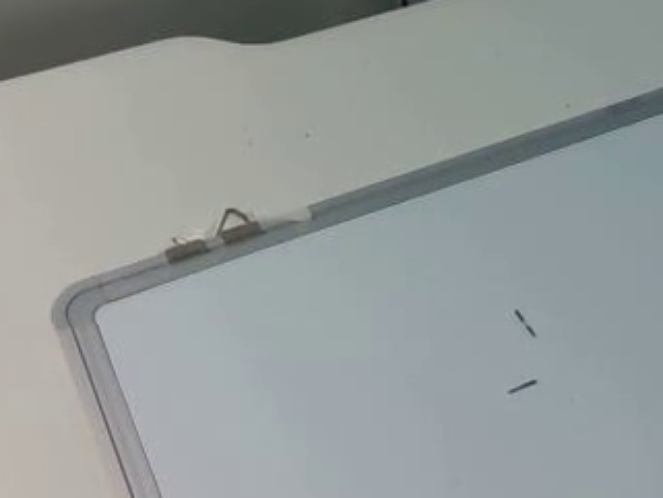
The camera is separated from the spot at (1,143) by 66.1 centimeters.
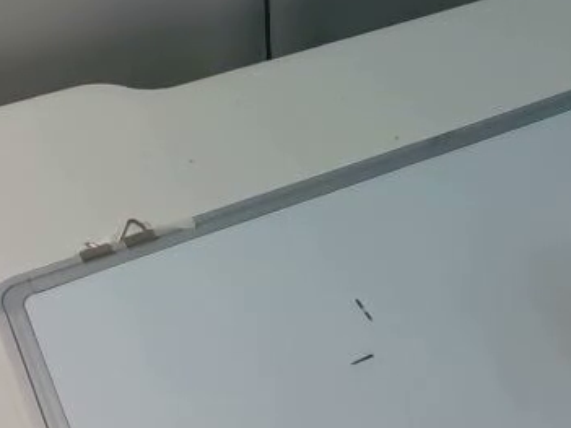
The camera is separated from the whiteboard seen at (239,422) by 49.1 centimeters.
